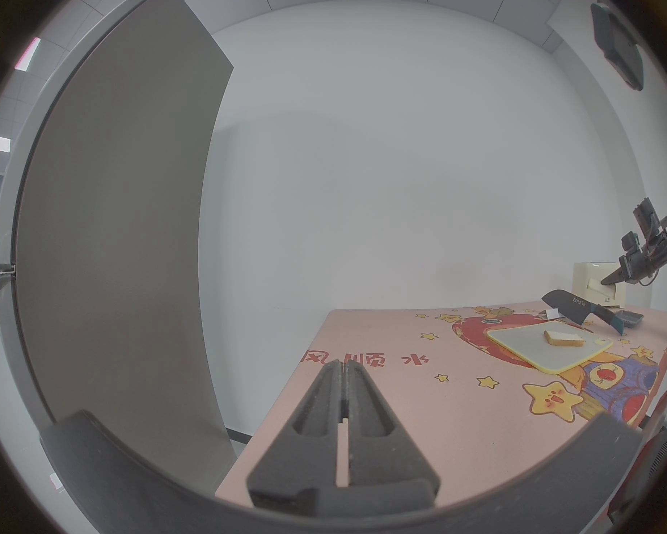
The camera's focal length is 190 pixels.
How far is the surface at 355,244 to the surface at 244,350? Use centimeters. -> 60.1 centimeters
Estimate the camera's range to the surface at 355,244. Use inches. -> 24.6 inches
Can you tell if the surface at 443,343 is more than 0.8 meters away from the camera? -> no
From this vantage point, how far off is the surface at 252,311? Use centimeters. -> 67.5 centimeters
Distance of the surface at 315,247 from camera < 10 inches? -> no
